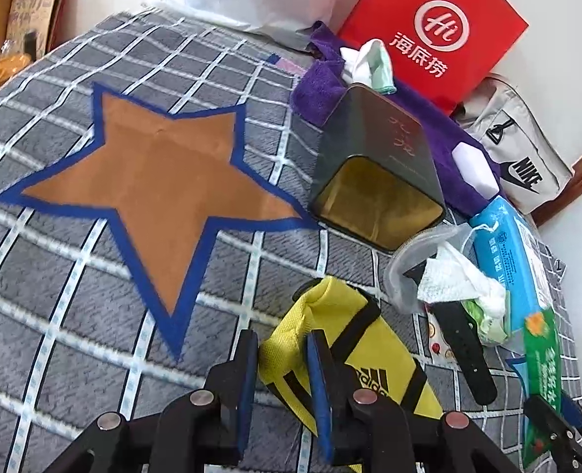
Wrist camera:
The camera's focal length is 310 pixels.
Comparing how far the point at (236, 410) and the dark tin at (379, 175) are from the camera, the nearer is the point at (236, 410).
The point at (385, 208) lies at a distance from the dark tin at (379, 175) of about 2.7 cm.
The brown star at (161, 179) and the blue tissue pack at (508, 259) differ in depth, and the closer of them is the brown star.
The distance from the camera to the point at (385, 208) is 19.3 cm.
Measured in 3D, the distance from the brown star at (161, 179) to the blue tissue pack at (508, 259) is 31.5 cm.
